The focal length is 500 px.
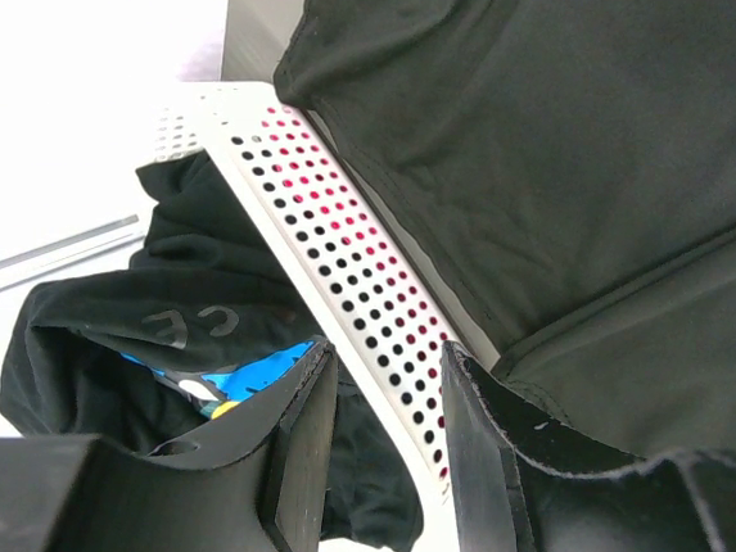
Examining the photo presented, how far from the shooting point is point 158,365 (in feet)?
0.806

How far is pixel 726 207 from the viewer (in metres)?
0.169

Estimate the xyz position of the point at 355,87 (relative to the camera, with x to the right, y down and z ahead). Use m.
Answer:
(-0.007, -0.107, 0.288)

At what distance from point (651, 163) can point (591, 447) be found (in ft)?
0.494

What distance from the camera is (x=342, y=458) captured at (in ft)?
1.032

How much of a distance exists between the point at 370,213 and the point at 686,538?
0.294 meters

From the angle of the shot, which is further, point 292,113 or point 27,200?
point 27,200

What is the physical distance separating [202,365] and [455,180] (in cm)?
15.9

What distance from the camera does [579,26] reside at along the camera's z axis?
0.605 ft

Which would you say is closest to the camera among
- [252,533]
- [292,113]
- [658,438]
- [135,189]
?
[252,533]

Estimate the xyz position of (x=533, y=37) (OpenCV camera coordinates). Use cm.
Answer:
(6.6, -9.5, 19.9)

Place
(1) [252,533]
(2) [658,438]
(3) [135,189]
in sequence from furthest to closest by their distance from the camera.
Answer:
1. (3) [135,189]
2. (2) [658,438]
3. (1) [252,533]

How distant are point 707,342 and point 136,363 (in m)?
0.284

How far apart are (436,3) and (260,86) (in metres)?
0.152

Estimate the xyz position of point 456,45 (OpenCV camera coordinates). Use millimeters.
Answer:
(40, -104, 228)

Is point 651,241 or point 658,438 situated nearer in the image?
point 651,241

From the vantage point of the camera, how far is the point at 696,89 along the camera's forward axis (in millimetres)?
163

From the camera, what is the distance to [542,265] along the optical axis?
0.792 feet

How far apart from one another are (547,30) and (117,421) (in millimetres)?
283

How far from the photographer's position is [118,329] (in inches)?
9.13

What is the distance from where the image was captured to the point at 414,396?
26.6cm

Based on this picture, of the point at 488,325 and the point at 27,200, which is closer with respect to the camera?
the point at 488,325

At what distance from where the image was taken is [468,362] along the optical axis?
12.1cm
